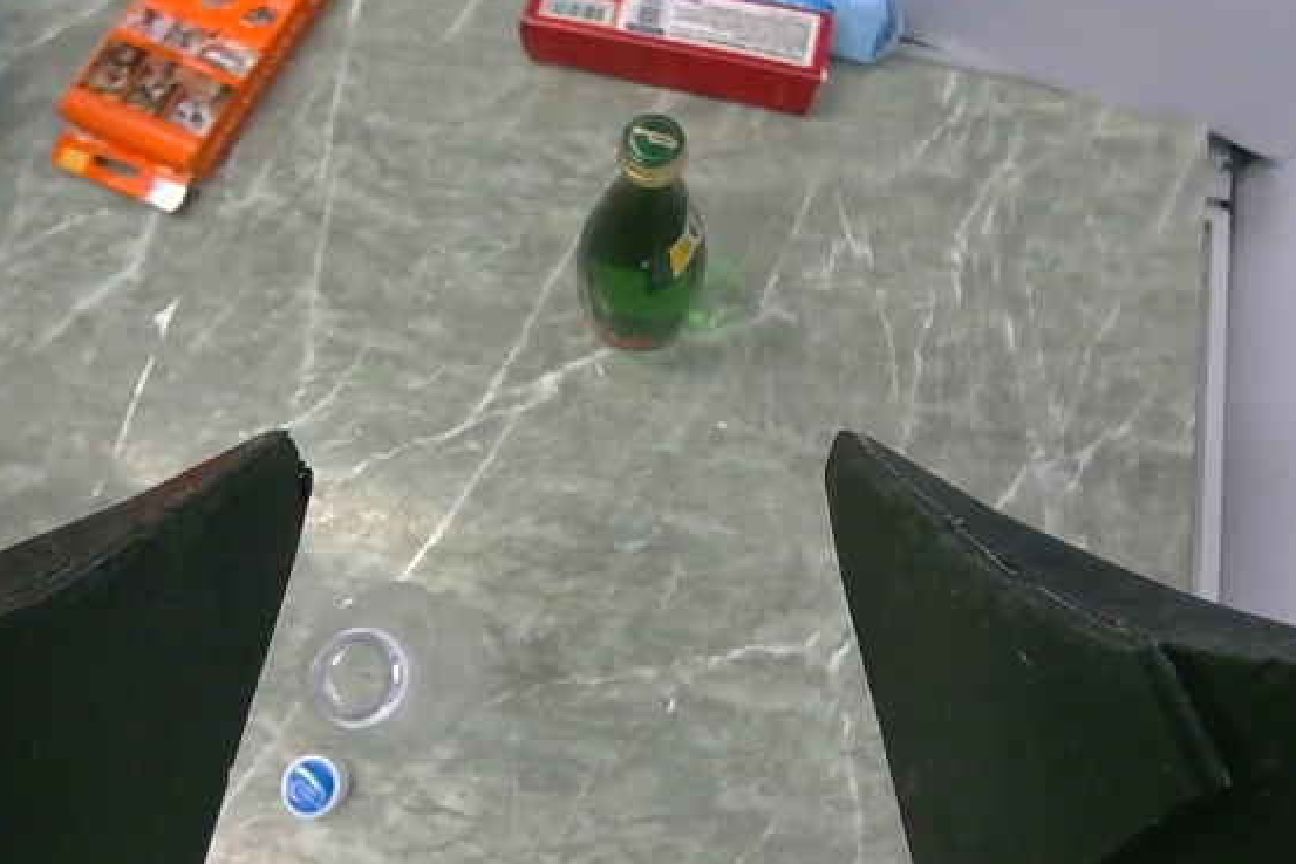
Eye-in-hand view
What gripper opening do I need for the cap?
3 cm

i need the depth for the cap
45 cm

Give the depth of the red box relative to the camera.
56 cm

